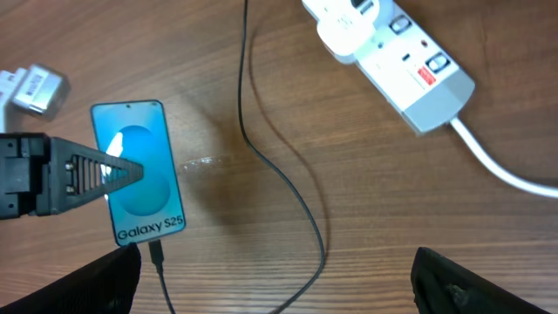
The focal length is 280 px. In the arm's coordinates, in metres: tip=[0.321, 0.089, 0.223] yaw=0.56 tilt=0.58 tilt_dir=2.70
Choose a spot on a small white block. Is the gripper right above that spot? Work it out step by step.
Small white block: pixel (31, 89)
Spot straight below the gripper: (346, 197)
Offset right in the picture ≈ -0.256 m
Offset up in the picture ≈ 0.102 m
Picture right, in the arm's axes = (cos(yaw), sin(yaw)) = (cos(0.56), sin(0.56)) = (0.847, 0.531)
Picture up, in the arm's axes = (-sin(yaw), cos(yaw)) = (-0.531, 0.847)
Move = offset right * picture right + offset up * picture up = -0.256 * (0.847, 0.531) + 0.102 * (-0.531, 0.847) = (-0.271, -0.050) m
New position = tip + move = (0.321, 0.089) + (-0.271, -0.050) = (0.050, 0.039) m
Length of the move = sqrt((-0.271)^2 + (-0.050)^2) = 0.276 m
Lined up (within 0.02 m)? 0.276 >= 0.02, so no
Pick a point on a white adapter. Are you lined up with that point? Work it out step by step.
White adapter: pixel (346, 28)
Spot straight below the gripper: (346, 197)
Offset right in the picture ≈ 0.008 m
Offset up in the picture ≈ 0.164 m
Picture right, in the arm's axes = (cos(yaw), sin(yaw)) = (cos(0.56), sin(0.56)) = (0.847, 0.531)
Picture up, in the arm's axes = (-sin(yaw), cos(yaw)) = (-0.531, 0.847)
Move = offset right * picture right + offset up * picture up = 0.008 * (0.847, 0.531) + 0.164 * (-0.531, 0.847) = (-0.080, 0.143) m
New position = tip + move = (0.321, 0.089) + (-0.080, 0.143) = (0.241, 0.232) m
Length of the move = sqrt((-0.080)^2 + 0.143^2) = 0.164 m
Lined up (within 0.02 m)? 0.164 >= 0.02, so no
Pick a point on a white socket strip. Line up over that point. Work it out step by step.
White socket strip: pixel (414, 64)
Spot straight below the gripper: (346, 197)
Offset right in the picture ≈ 0.069 m
Offset up in the picture ≈ 0.133 m
Picture right, in the arm's axes = (cos(yaw), sin(yaw)) = (cos(0.56), sin(0.56)) = (0.847, 0.531)
Picture up, in the arm's axes = (-sin(yaw), cos(yaw)) = (-0.531, 0.847)
Move = offset right * picture right + offset up * picture up = 0.069 * (0.847, 0.531) + 0.133 * (-0.531, 0.847) = (-0.012, 0.149) m
New position = tip + move = (0.321, 0.089) + (-0.012, 0.149) = (0.309, 0.238) m
Length of the move = sqrt((-0.012)^2 + 0.149^2) = 0.149 m
Lined up before moving (within 0.02 m)? 0.149 >= 0.02, so no
